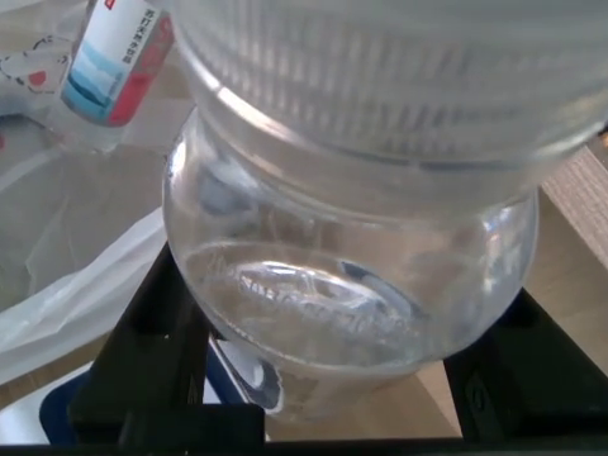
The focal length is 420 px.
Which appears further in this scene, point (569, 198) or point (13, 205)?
point (13, 205)

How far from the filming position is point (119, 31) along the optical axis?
9.88 inches

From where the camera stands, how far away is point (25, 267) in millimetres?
248

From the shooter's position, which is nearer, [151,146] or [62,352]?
[62,352]

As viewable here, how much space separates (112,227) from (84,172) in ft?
0.170

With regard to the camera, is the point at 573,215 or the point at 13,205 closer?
the point at 573,215

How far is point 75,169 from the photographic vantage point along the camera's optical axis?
303 millimetres

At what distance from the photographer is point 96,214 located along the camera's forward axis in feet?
0.964

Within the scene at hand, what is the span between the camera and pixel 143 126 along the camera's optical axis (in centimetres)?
33.9

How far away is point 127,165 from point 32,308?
0.171m

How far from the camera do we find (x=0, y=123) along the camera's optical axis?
284 millimetres

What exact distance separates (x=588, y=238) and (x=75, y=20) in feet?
1.176

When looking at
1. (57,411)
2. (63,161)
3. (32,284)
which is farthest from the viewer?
(63,161)

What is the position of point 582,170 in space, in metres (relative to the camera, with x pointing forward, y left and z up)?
(0.191, -0.124, 0.026)

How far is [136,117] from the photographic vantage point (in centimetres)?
33.7

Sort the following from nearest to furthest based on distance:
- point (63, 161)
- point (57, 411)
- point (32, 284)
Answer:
point (57, 411) < point (32, 284) < point (63, 161)

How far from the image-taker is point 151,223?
22.1cm

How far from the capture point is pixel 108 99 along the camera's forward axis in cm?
28.5

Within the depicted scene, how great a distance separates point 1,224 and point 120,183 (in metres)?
0.088

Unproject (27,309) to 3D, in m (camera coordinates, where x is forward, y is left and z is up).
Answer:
(0.177, 0.125, -0.037)

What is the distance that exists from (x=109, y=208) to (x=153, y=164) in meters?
0.056

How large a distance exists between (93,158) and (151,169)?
45 millimetres

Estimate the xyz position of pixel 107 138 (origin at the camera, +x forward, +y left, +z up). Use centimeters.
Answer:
(31.5, 15.7, 7.1)
